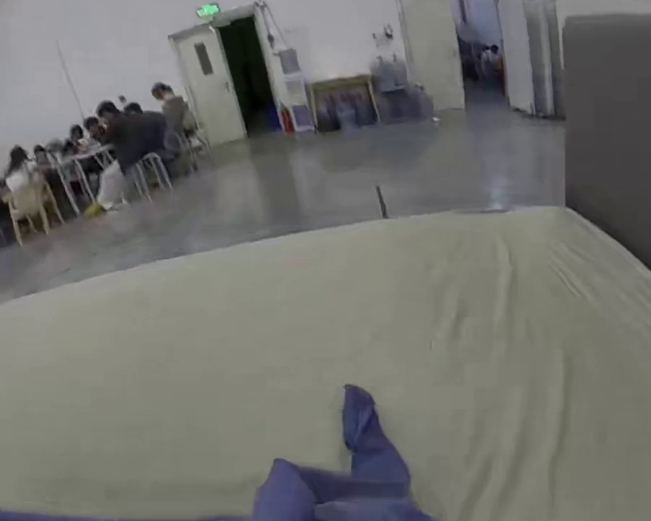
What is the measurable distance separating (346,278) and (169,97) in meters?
5.18

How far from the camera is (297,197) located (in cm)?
329.7

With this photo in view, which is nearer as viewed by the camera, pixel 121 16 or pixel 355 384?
pixel 355 384

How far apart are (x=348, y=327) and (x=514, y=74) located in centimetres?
673.8

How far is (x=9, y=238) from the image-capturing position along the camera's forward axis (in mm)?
4770

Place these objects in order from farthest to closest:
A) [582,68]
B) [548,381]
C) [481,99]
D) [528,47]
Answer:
[481,99], [528,47], [582,68], [548,381]

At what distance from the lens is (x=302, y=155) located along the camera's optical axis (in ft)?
15.82

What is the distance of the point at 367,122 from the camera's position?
6086 millimetres

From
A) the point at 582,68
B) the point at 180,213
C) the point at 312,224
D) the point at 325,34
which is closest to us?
the point at 582,68

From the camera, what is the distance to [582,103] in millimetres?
833

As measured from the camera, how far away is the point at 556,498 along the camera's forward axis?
0.34 metres

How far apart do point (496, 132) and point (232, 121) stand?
13.509 ft

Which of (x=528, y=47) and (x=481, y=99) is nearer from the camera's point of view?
(x=528, y=47)

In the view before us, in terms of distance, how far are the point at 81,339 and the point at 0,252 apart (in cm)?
539.2

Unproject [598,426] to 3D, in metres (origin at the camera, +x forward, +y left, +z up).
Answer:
(0.407, -0.343, -0.179)

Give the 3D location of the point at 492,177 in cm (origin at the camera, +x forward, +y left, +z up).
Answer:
(315.2, -132.7, 71.4)

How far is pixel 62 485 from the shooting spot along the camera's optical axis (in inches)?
17.10

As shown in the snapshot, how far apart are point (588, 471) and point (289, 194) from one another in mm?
3218

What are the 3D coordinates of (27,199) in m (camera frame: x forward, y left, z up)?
(4.288, 3.646, 0.985)

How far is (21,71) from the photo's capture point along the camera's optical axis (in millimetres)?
5772

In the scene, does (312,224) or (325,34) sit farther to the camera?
(325,34)

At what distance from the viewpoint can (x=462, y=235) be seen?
3.036ft

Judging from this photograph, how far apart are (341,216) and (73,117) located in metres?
6.28
